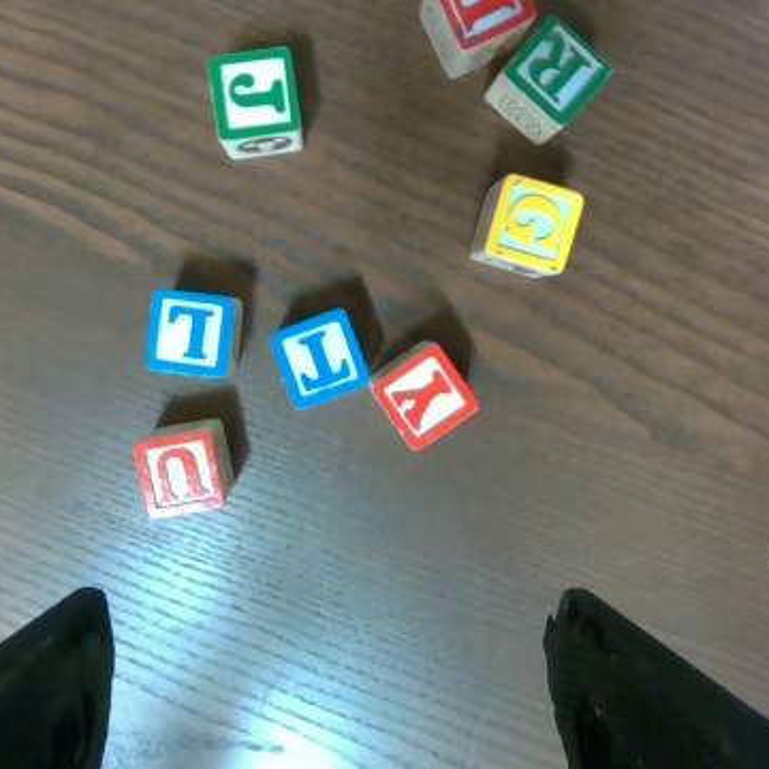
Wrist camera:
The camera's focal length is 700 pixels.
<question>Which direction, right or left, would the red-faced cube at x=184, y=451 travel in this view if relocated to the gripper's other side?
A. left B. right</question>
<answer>B.</answer>
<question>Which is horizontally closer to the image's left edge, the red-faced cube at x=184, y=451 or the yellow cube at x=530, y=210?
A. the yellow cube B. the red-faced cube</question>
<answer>B.</answer>
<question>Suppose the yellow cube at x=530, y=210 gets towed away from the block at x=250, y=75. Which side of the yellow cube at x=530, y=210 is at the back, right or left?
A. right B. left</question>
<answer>B.</answer>
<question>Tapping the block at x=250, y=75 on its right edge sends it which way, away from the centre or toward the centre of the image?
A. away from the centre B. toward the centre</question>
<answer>A.</answer>
